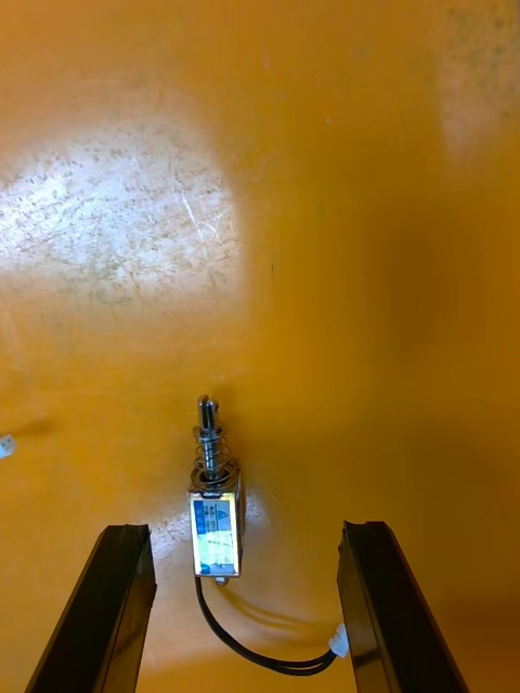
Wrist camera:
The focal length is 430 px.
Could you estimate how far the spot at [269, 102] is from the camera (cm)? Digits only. 10.7
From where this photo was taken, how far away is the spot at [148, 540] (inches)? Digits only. 3.8
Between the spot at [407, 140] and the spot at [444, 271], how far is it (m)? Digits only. 0.036
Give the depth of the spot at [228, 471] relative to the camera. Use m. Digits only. 0.121
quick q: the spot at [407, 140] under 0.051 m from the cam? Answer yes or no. No
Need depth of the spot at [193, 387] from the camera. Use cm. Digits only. 12.4
